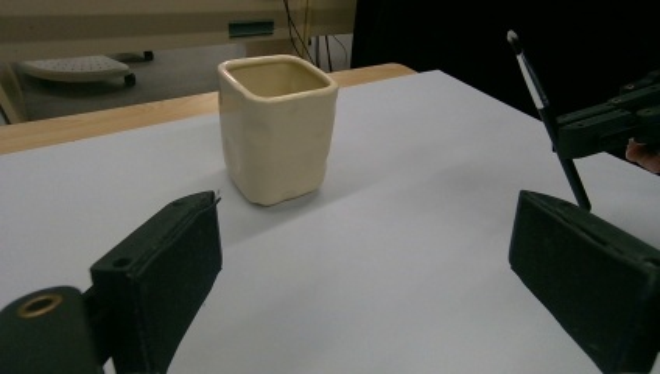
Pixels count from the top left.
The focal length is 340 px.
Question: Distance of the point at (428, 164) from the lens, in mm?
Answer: 398 millimetres

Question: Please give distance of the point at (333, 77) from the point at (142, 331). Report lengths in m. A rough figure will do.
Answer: 0.59 metres

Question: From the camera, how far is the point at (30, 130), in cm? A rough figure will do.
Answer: 37 centimetres

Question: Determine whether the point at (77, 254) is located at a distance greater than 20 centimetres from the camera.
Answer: yes

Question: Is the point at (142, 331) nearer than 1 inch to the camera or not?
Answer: no

